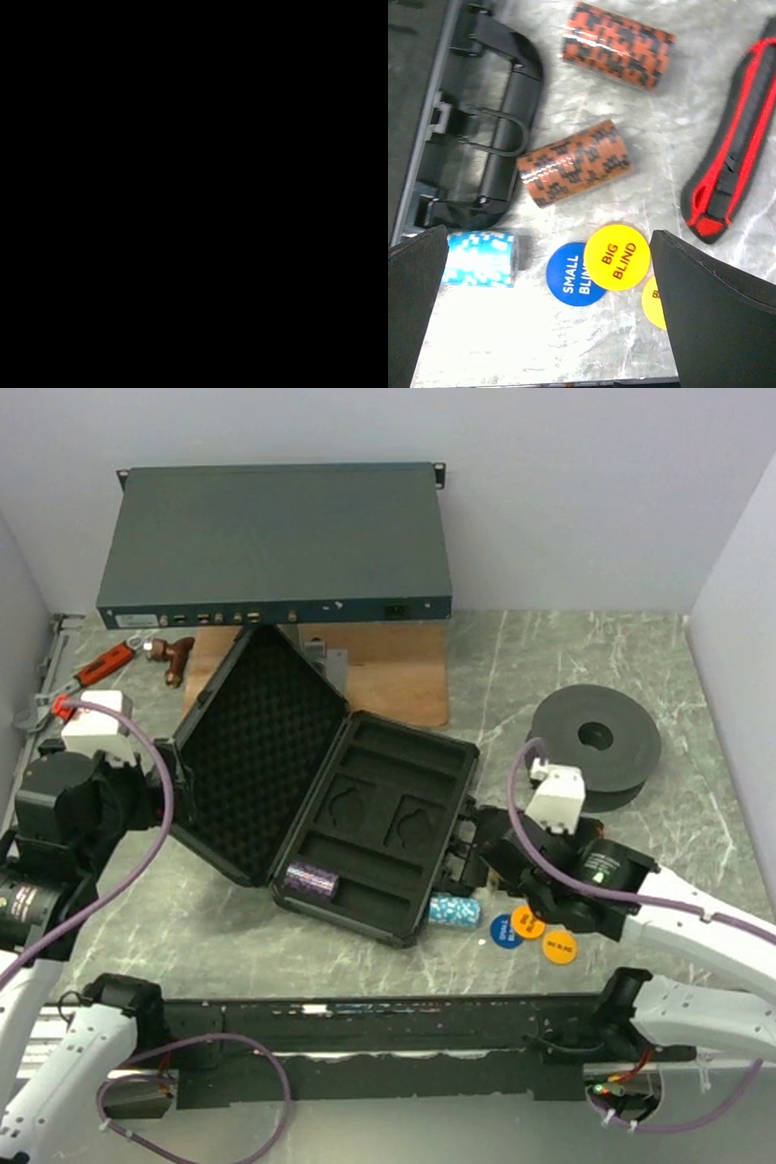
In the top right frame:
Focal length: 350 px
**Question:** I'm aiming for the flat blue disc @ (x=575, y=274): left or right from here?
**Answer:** right

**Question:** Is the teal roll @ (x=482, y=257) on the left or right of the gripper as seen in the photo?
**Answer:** left

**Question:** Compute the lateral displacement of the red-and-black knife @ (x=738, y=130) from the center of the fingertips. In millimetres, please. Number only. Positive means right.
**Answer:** 127

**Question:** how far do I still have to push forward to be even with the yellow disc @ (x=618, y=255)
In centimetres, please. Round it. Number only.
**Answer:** 5

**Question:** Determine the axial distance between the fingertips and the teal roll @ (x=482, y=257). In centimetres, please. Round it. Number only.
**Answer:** 4

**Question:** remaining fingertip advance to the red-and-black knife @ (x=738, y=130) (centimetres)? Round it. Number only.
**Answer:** 11

